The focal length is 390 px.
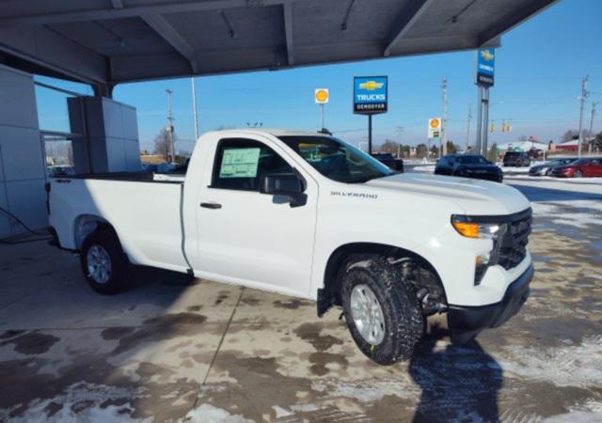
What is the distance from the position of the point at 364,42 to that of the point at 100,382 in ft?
39.3

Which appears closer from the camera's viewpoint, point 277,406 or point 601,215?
point 277,406

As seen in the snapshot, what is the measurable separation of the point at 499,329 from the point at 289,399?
2338 millimetres

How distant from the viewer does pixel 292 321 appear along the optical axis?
13.8 feet

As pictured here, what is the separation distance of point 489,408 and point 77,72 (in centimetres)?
1314

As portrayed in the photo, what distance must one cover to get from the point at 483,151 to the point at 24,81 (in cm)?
3366

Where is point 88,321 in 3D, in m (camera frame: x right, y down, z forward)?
(-2.34, 1.21, 4.32)

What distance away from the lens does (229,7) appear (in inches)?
313

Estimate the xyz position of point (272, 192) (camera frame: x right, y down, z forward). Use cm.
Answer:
(-25, -17, 338)

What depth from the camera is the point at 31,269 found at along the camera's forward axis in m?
6.46

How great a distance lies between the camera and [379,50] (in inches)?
488

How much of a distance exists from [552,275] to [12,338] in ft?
21.9

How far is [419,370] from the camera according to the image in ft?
10.6

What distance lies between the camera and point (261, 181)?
338cm

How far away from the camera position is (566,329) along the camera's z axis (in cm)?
390

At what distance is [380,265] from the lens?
3195mm

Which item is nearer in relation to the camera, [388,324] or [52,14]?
[388,324]

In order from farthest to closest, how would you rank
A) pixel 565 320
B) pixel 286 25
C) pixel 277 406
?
1. pixel 286 25
2. pixel 565 320
3. pixel 277 406

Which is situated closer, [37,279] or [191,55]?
[37,279]

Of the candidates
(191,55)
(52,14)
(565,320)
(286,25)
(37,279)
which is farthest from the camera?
(191,55)

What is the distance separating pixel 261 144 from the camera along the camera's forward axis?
3.97 metres

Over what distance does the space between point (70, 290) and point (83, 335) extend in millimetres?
1675

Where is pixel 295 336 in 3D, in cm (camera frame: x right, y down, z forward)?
(-5, 123, 388)
